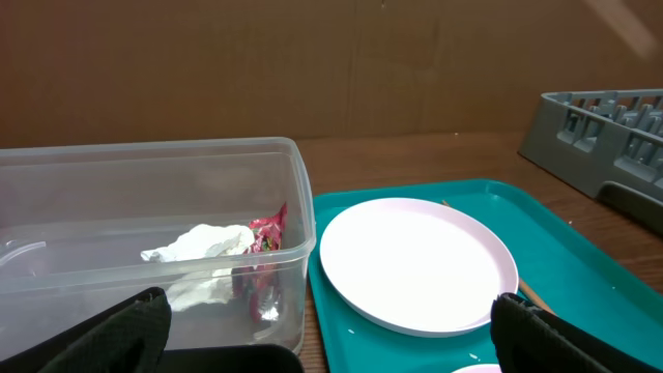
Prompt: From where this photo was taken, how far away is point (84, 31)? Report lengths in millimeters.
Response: Depth: 483 mm.

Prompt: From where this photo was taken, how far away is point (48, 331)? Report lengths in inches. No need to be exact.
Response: Close to 8 in.

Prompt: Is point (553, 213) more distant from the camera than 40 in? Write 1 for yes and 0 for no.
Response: 0

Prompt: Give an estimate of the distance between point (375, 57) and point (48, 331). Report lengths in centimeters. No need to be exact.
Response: It comes to 54 cm.

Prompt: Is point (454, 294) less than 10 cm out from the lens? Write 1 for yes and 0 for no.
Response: 0

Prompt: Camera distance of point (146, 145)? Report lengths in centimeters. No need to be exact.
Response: Approximately 34 cm.

